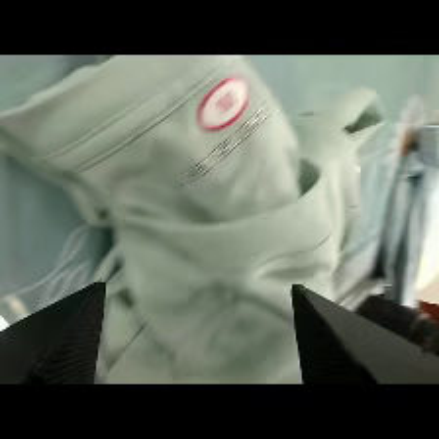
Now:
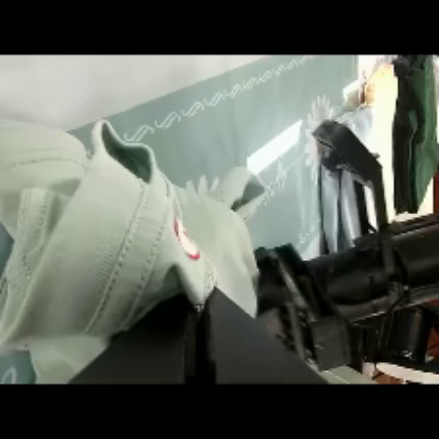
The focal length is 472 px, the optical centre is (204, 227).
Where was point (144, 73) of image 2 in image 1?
out of view
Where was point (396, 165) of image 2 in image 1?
out of view
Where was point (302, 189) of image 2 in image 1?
[376, 184]
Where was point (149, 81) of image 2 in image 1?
out of view
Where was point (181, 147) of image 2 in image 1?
[280, 79]
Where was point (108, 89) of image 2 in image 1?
out of view
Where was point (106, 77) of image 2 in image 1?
out of view
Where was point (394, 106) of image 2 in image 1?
out of view
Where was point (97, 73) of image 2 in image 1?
out of view
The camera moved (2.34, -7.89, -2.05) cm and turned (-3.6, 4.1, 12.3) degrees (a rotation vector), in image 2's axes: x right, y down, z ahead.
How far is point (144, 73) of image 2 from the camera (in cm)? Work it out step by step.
In image 1: out of view, so can't triangulate
Depth by eye ≈ 32.6 cm
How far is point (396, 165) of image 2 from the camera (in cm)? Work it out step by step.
In image 1: out of view, so can't triangulate
Depth by eye ≈ 104.1 cm
